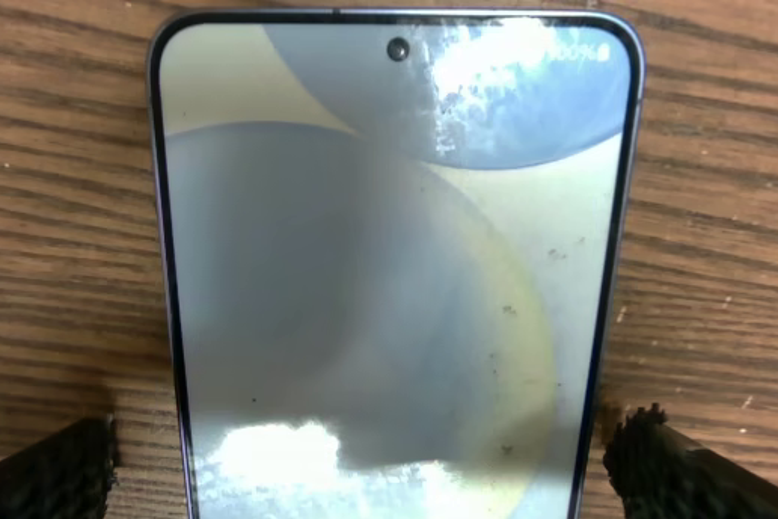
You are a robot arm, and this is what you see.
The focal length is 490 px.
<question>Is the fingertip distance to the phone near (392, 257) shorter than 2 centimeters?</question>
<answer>no</answer>
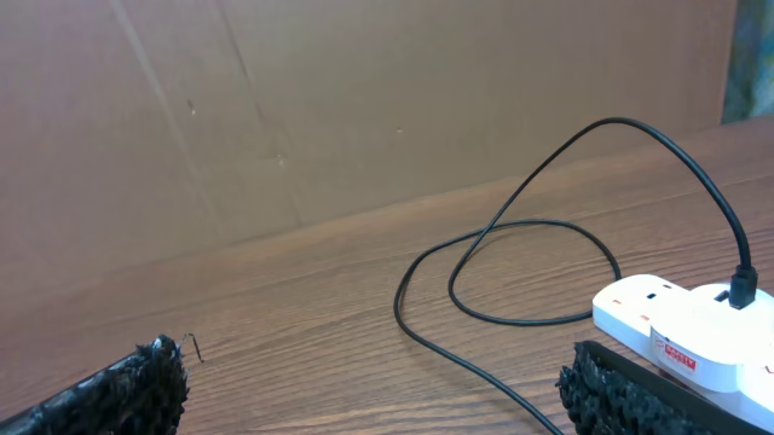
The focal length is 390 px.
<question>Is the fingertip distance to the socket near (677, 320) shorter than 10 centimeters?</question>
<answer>no</answer>
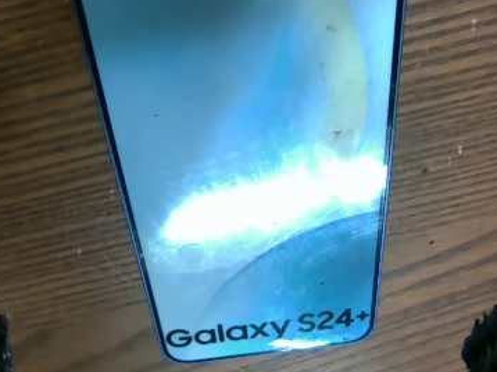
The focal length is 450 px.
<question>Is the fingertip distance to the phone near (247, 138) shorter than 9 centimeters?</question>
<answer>yes</answer>
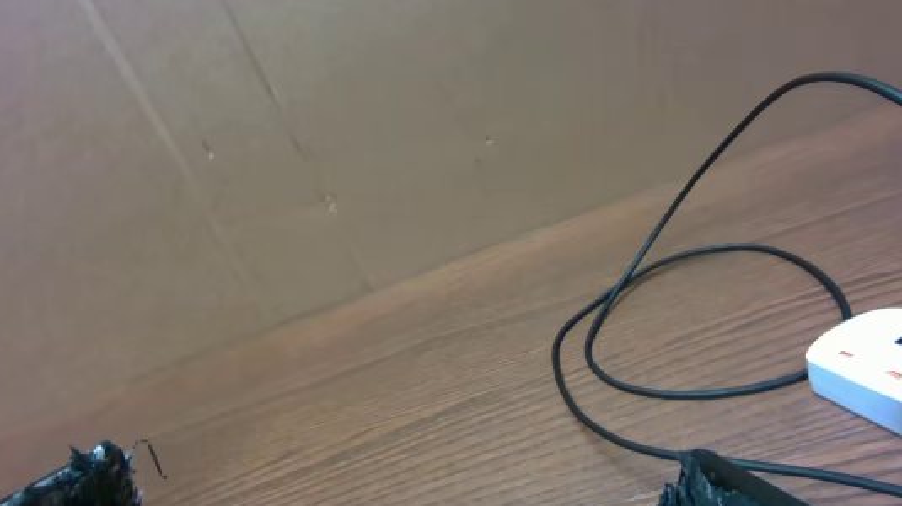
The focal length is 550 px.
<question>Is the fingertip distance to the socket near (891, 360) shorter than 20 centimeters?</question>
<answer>no</answer>
